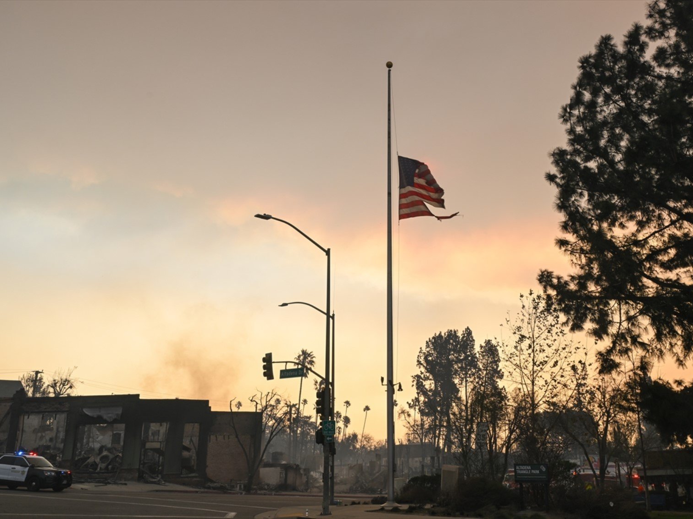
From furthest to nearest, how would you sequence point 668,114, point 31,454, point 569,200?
point 31,454 → point 569,200 → point 668,114

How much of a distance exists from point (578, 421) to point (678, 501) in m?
11.6

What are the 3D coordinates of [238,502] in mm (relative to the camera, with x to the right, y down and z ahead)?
(-6028, 13546, 34532)

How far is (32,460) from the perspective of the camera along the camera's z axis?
106 feet

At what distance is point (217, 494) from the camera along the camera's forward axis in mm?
47540

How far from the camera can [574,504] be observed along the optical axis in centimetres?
2335

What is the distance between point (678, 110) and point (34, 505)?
26083mm

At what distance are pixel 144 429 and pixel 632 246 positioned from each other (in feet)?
171

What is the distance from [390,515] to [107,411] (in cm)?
4635

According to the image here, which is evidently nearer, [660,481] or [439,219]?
[439,219]

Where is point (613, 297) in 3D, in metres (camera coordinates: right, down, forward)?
(9.22, 1.30, 21.27)

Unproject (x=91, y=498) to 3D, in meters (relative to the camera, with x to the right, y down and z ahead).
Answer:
(-11.81, 11.07, 28.73)

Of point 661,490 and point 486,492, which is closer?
point 486,492

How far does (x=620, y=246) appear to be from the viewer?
22027mm

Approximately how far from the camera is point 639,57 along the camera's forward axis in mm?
23902

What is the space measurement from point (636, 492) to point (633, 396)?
37.5 metres

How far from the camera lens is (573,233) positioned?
23.1 metres

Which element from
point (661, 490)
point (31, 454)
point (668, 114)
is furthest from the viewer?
point (661, 490)

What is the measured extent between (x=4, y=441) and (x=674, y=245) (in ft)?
209

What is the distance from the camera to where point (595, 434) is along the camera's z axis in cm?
4205

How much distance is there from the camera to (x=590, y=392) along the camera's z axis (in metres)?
40.6

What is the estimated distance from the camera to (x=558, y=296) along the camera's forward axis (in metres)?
23.0

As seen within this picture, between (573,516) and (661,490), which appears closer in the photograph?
(573,516)
